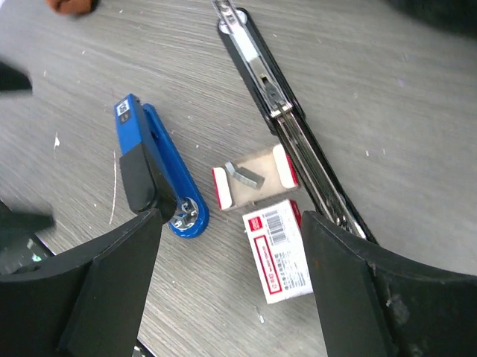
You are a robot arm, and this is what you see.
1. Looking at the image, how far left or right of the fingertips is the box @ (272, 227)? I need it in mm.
31 mm to the right.
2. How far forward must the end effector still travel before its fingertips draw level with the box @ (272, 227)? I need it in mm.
34 mm.
